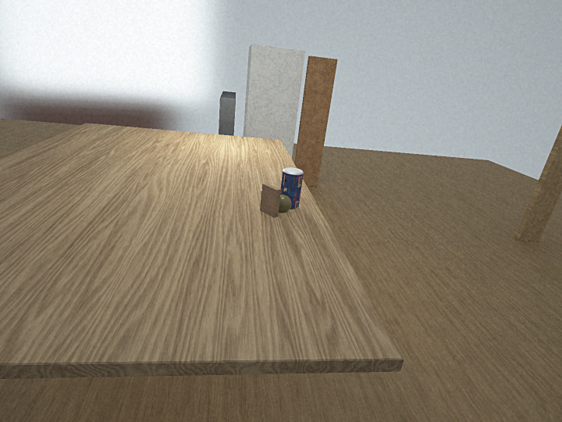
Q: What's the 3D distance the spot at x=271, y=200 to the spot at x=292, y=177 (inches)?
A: 4
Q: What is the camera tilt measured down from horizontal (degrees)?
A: 23
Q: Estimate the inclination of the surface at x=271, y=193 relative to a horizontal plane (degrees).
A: 89
